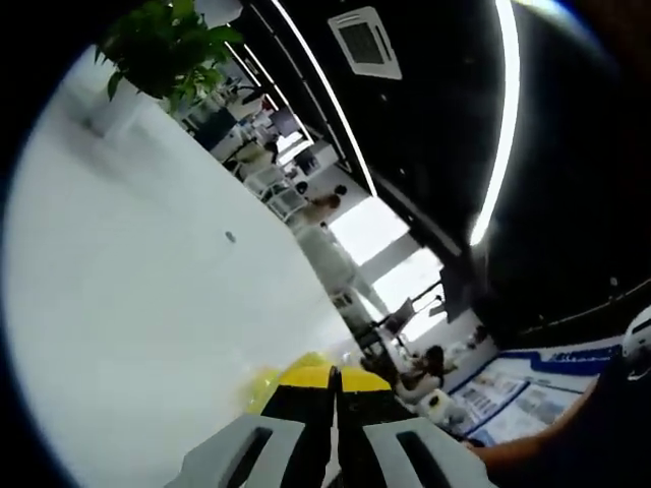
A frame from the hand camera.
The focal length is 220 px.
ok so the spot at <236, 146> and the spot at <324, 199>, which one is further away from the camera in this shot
The farther one is the spot at <324, 199>.
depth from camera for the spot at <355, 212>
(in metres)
Its depth is about 5.65 m.
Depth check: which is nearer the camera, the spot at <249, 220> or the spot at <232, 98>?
The spot at <249, 220>, I think.
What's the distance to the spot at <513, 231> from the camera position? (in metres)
Close to 2.13 m.
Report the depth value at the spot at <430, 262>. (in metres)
4.81 m from the camera.
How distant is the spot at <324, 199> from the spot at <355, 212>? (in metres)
It comes to 2.30 m.
